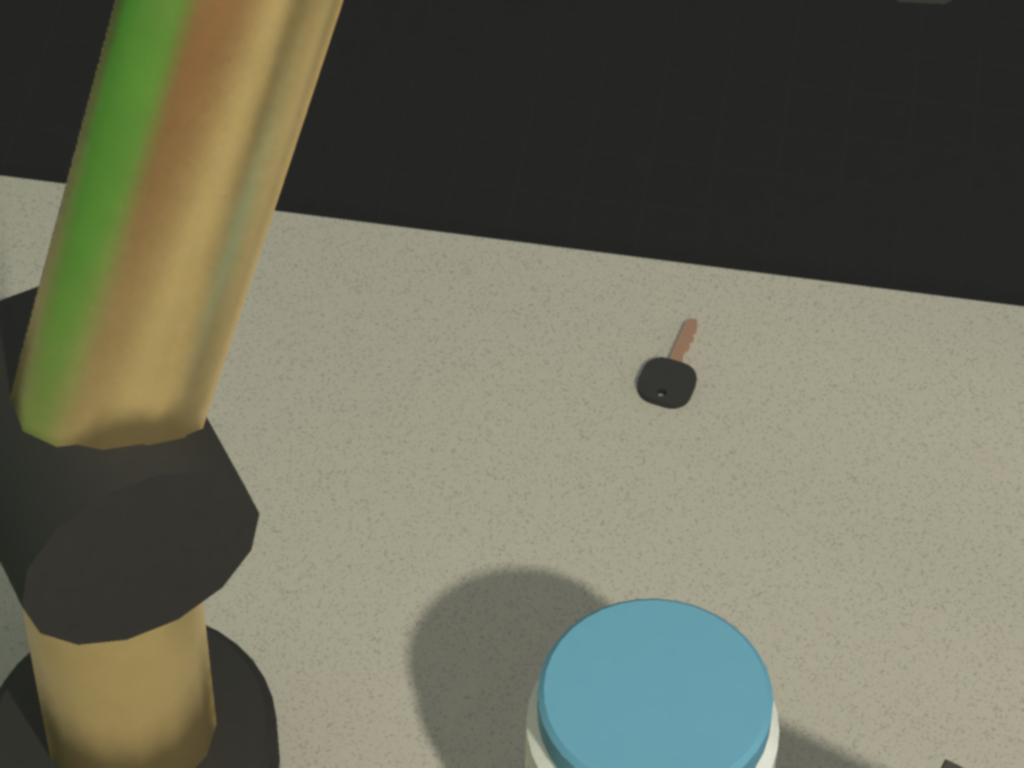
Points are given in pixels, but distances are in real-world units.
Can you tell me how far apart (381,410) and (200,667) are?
212 millimetres

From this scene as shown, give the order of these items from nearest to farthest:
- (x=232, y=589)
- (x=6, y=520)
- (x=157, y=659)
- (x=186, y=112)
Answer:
(x=186, y=112) < (x=6, y=520) < (x=157, y=659) < (x=232, y=589)

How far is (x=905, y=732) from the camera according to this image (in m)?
1.186

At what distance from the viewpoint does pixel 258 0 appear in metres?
0.855

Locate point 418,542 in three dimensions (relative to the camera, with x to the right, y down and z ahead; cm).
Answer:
(-3.7, 6.3, 123.8)

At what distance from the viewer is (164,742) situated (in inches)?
43.41

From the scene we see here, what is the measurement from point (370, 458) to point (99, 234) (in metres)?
0.358

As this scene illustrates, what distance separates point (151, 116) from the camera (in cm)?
88.5

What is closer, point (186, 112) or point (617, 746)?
point (186, 112)

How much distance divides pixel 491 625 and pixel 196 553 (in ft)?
0.765

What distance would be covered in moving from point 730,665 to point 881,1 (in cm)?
148.4

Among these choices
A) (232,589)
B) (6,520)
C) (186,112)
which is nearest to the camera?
(186,112)

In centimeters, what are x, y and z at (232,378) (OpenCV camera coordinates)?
(-11.6, -0.2, 128.9)

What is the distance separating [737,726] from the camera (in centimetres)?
103.3

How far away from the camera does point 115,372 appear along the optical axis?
0.949 m

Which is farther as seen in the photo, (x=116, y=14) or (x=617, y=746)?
(x=617, y=746)

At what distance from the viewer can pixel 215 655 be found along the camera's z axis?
1.161 meters

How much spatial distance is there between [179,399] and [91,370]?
30 mm

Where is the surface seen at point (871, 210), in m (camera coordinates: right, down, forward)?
(0.268, -0.129, 2.322)

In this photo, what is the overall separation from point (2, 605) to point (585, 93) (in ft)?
4.079

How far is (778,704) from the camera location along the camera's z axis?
3.914ft

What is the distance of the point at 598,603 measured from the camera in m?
1.221

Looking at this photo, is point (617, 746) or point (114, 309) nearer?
point (114, 309)
